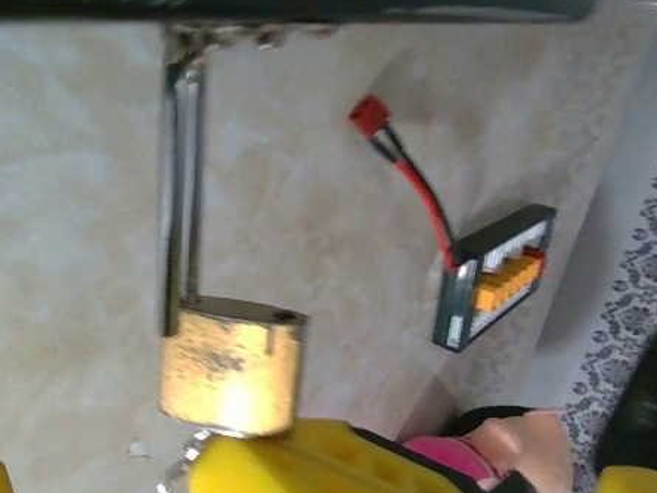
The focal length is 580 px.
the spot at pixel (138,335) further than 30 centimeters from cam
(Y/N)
N.
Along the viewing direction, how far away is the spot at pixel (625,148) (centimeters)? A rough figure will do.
69 centimeters.
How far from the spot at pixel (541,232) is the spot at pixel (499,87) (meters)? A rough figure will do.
0.13 meters.
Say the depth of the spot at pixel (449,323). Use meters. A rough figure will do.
0.36 meters.
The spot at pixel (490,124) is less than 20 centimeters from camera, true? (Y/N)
N.
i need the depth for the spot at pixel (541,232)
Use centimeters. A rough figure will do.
43 centimeters.
